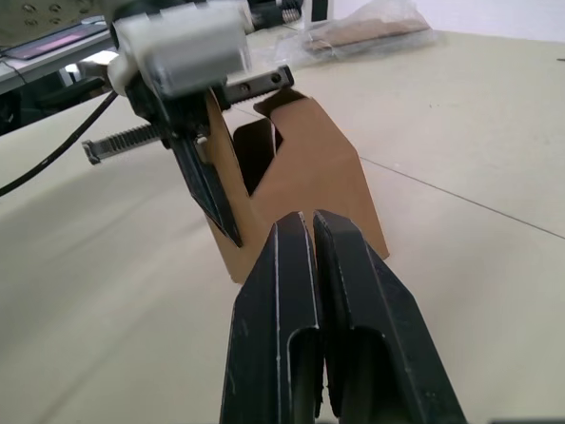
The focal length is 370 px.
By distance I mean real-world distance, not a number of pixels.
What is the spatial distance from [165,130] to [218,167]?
0.035 meters

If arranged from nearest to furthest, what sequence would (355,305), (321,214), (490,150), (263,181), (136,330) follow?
(355,305)
(321,214)
(263,181)
(136,330)
(490,150)

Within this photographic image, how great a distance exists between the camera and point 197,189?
0.204 metres

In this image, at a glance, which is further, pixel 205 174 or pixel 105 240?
pixel 105 240

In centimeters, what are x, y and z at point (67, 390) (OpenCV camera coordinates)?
(-14.2, 11.7, 24.6)

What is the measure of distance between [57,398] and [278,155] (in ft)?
0.699

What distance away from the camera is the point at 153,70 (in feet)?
0.456

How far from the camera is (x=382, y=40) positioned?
0.604m

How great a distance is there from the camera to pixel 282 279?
68 millimetres

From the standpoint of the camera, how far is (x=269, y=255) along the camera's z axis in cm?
7.4

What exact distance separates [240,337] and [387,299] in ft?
0.085

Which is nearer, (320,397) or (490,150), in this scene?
(320,397)

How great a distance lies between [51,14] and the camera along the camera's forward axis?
9.13 inches

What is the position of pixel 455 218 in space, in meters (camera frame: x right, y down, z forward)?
(0.143, 0.005, 0.311)

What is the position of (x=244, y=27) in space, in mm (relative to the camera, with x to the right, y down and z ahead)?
(-15, -74, 148)

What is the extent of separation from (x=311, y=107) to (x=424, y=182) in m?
0.176

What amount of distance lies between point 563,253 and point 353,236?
0.881ft

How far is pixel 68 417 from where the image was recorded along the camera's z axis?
232 mm

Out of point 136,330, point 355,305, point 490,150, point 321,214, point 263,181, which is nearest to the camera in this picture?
point 355,305

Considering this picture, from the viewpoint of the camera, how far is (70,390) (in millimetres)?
246

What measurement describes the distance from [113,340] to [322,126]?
0.210 meters

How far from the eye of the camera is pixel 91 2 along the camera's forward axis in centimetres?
23.0

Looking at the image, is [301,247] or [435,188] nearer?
[301,247]
